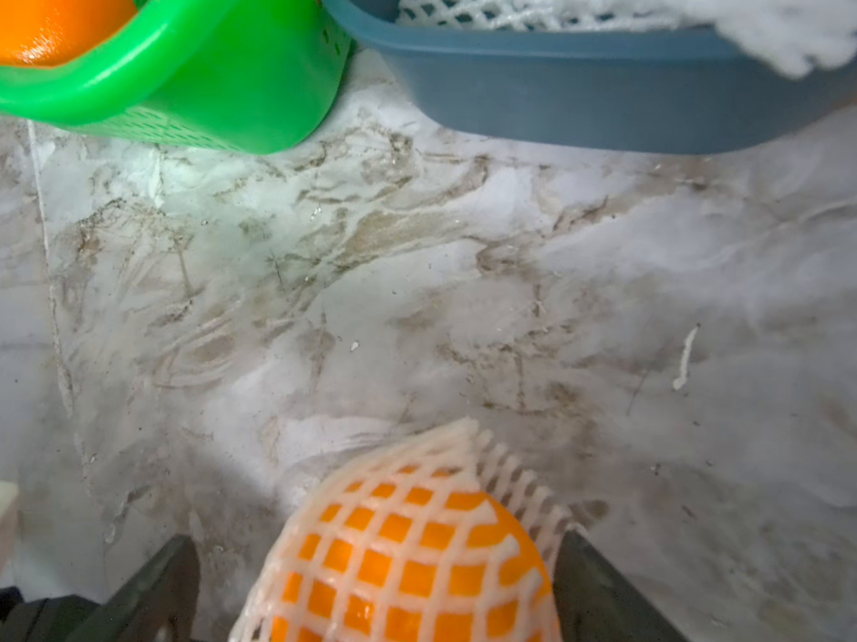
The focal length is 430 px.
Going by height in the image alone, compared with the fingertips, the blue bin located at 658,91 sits higher.
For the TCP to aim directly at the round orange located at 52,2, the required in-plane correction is 14.9 cm left and 11.7 cm up.
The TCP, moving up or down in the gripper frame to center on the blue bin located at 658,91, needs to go 8.5 cm up.
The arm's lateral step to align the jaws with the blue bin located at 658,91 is 6.8 cm right.
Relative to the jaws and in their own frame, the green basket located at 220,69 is 5.1 cm left, 9.0 cm up and 9.1 cm forward.
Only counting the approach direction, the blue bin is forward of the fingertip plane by 5.4 cm.
